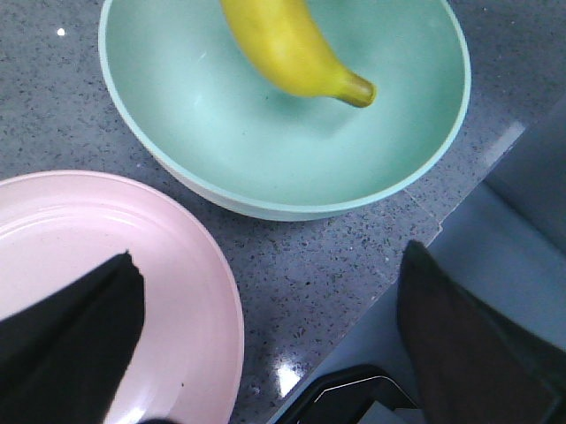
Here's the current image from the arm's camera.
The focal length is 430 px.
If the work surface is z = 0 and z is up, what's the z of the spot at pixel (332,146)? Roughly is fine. Its height is 22 mm.
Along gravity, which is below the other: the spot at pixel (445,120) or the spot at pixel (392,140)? It's the spot at pixel (392,140).
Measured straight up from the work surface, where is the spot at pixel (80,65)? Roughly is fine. Its height is 0 mm.
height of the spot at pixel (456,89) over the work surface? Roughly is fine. It's 89 mm up.
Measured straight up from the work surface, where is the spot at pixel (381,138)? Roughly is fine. Its height is 43 mm.
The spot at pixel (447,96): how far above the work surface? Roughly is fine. Its height is 83 mm.
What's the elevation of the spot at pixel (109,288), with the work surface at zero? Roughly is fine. Its height is 173 mm.
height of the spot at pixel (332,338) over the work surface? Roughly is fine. It's 0 mm up.
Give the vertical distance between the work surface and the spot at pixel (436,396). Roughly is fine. Its height is 175 mm.
